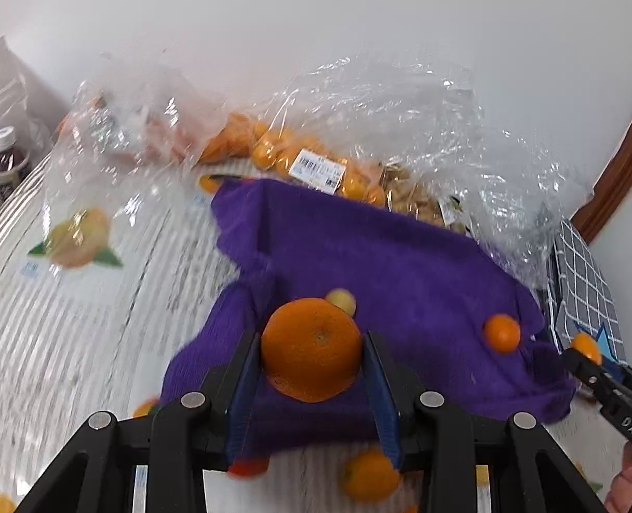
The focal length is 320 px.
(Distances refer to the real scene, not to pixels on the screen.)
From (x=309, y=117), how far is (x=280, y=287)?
0.737 ft

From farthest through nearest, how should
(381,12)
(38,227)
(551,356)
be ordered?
(381,12)
(551,356)
(38,227)

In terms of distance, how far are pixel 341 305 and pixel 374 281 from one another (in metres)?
0.07

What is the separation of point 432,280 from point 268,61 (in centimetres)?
34.4

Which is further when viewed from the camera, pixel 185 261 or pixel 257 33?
pixel 257 33

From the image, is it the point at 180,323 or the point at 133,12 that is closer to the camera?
the point at 180,323

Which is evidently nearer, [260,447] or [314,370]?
[314,370]

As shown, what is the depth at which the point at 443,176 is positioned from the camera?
1.228 ft

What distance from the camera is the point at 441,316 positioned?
0.29 meters

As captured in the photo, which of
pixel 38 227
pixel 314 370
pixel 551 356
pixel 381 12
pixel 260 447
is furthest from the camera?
pixel 381 12

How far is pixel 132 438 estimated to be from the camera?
6.1 cm

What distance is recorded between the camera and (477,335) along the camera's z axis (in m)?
0.28

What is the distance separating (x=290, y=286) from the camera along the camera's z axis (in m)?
0.25

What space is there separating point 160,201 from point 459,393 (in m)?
0.32

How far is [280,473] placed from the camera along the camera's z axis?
15.5 centimetres

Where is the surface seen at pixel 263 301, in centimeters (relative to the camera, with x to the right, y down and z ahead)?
(-3.4, 2.9, 20.2)

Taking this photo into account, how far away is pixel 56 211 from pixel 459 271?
409 mm

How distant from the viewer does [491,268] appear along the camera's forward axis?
13.63 inches

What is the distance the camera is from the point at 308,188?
0.976 ft

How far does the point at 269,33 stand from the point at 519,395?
1.656 ft

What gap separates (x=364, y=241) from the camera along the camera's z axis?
320 millimetres

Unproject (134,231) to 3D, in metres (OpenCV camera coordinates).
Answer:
(-0.152, -0.021, 0.237)

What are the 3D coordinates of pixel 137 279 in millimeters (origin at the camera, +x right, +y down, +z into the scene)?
(-132, 17, 210)
